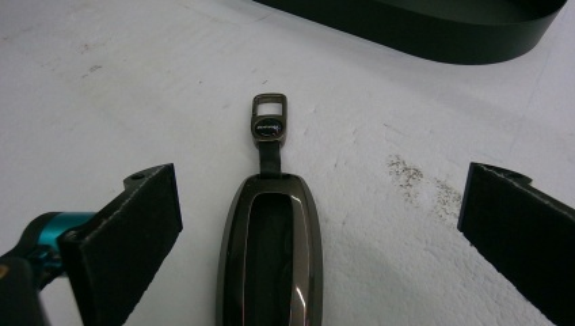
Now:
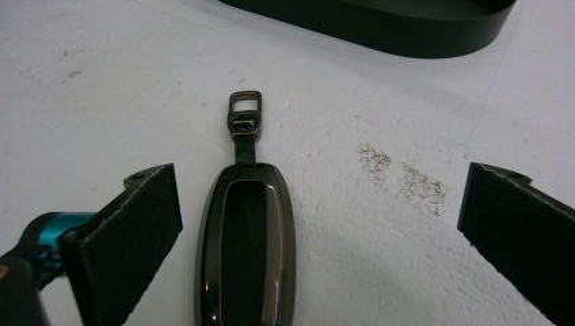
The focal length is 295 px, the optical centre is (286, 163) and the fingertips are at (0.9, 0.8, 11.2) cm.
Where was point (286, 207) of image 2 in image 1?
[313, 221]
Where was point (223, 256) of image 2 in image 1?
[247, 273]
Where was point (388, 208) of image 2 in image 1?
[419, 228]
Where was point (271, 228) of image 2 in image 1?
[298, 246]
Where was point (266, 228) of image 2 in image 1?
[292, 245]
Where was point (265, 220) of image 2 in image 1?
[290, 236]
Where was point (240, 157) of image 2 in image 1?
[265, 167]
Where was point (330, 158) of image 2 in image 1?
[357, 169]
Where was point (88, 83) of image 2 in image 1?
[109, 78]
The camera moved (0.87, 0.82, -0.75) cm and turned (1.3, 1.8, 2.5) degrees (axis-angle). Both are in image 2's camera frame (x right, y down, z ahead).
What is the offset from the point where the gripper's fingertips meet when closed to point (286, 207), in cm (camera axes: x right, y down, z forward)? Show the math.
Same point in image 1: (313, 221)
Lens distortion: small
Without the rotation = (313, 221) rotated by (-1.3, -1.8, -2.5) degrees = (306, 227)
Disparity in x = 306 - 286 = 20 px
Pixels from centre = 306 - 286 = 20 px
Depth = (focal length * move right - pixels from centre * move ahead) / disparity = (295 * 0.87 - 20 * (-0.75)) / 20 = (256.65 - (-15)) / 20 = 271.65 / 20 = 13.6 cm
Right of the camera = (x - centre x) * depth / focal length = (286 - 286) * 13.6 / 295 = 0.0 cm
Down from the camera = (y - centre y) * depth / focal length = (207 - 163) * 13.6 / 295 = 2.0 cm
From the fingertips = (right, down, depth) - fingertips = (0.0, 2.0, 13.6) - (0.9, 0.8, 11.2) = (-0.9, 1.2, 2.4) cm
If I closed now, would that point be between the fingertips? no
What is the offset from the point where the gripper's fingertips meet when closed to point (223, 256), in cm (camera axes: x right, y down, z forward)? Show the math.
Same point in image 1: (247, 273)
Lens distortion: small
Without the rotation = (247, 273) rotated by (-1.3, -1.8, -2.5) degrees = (242, 283)
Disparity in y = 283 - 256 = 27 px
Pixels from centre = 283 - 163 = 120 px
Depth = (focal length * move down - pixels from centre * move ahead) / disparity = (295 * 0.82 - 120 * (-0.75)) / 27 = (241.9 - (-90)) / 27 = 331.9 / 27 = 12.3 cm
Right of the camera = (x - centre x) * depth / focal length = (223 - 286) * 12.3 / 295 = -2.6 cm
Down from the camera = (y - centre y) * depth / focal length = (256 - 163) * 12.3 / 295 = 3.9 cm
From the fingertips = (right, down, depth) - fingertips = (-2.6, 3.9, 12.3) - (0.9, 0.8, 11.2) = (-3.5, 3.1, 1.1) cm
If I closed now, would that point be between the fingertips? no
